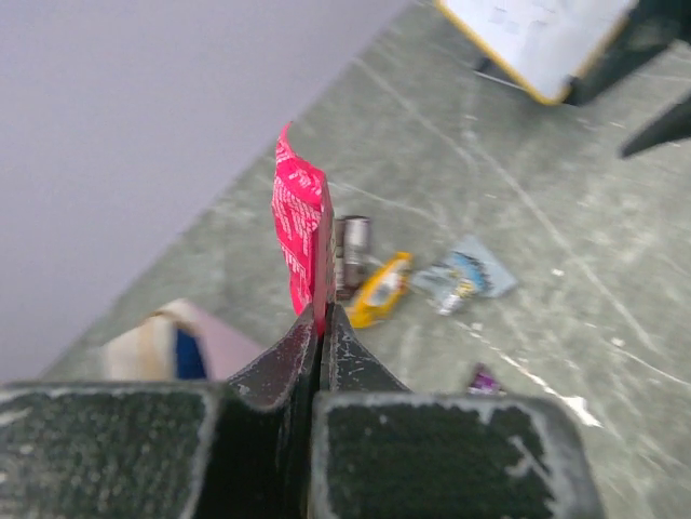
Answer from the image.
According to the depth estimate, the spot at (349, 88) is 0.72 m from the camera.
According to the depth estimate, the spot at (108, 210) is 0.59 m from the camera.
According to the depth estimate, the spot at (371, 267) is 0.56 m from the camera.
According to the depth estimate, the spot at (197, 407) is 0.03 m from the camera.
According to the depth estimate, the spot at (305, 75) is 0.70 m from the camera.
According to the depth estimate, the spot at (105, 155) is 0.54 m from the camera.
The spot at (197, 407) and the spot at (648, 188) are 0.60 m apart.
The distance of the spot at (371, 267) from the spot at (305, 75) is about 0.36 m.
